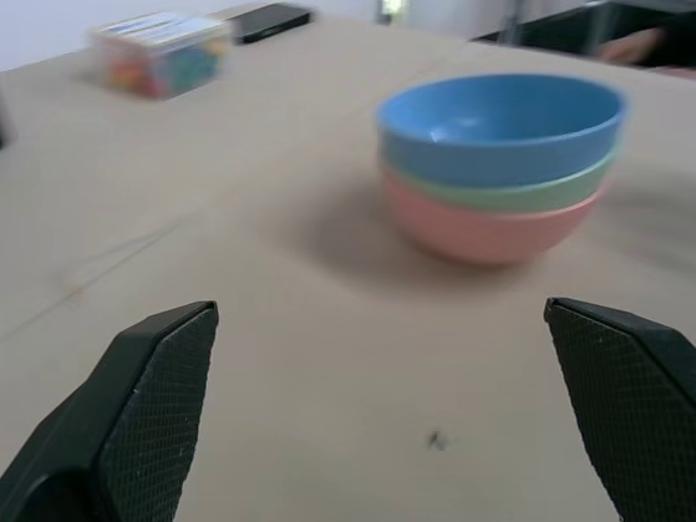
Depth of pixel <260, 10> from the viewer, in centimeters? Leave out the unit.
78.4
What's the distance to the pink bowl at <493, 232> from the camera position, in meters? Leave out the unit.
0.270
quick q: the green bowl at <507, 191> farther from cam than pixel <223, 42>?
No.
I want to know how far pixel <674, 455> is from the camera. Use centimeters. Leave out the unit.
6.5
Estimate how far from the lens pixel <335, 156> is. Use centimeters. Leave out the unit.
42.5
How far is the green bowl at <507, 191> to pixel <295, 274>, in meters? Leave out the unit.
0.132
